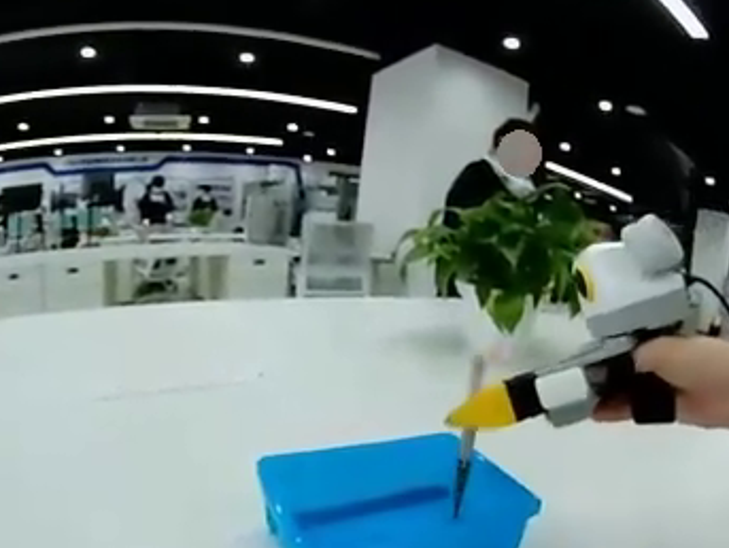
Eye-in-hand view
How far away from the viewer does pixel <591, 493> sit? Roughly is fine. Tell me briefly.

About 348 millimetres from the camera.

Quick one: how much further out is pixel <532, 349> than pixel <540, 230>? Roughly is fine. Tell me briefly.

169 millimetres, approximately.

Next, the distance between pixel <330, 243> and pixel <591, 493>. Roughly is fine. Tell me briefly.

They're about 2860 millimetres apart.

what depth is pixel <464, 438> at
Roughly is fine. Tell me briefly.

The depth is 283 millimetres.

